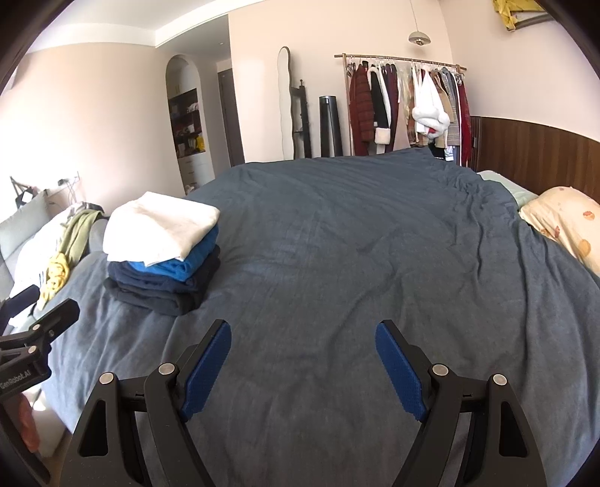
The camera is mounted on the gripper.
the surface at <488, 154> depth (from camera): 110.5 centimeters
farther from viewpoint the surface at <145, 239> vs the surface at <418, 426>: the surface at <145, 239>
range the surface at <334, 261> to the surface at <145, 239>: 36.0 centimeters
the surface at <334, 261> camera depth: 46.8 centimeters
